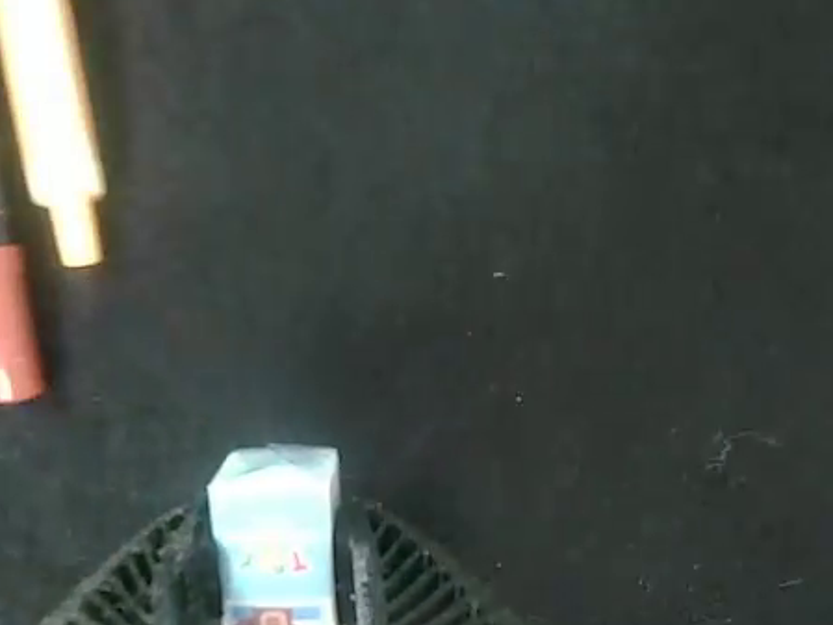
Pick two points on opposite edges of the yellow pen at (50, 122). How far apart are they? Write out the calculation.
Actual span ≈ 1.2 cm
Opposite edges: (14, 130), (92, 114)
Apparent span = sqrt((92 - 14)^2 + (130 - 114)^2) = 80 px
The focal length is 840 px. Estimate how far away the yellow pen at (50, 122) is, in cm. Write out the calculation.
Distance from the camera = focal length * actual span / apparent span = 840 * 1.2 / 80 = 12.6 cm
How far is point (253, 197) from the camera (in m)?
0.15
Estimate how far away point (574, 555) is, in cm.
16.5
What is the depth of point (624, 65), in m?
0.15
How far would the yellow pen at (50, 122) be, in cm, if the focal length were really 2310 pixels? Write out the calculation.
Distance from the camera = focal length * actual span / apparent span = 2310 * 1.2 / 80 = 34.6 cm
